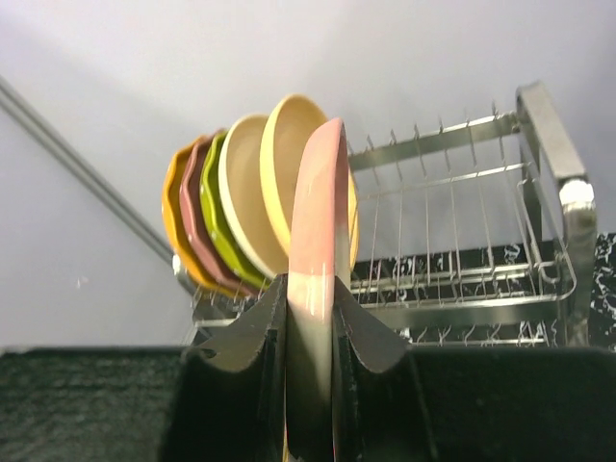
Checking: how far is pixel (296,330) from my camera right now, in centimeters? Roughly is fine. 11 centimeters.
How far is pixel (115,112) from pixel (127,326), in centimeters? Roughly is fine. 48 centimeters.
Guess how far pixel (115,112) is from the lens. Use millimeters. 676 millimeters.
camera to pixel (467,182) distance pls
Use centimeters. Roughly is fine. 64 centimeters.
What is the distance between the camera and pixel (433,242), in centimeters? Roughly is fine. 77 centimeters.
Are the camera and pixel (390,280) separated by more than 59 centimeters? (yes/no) Yes.
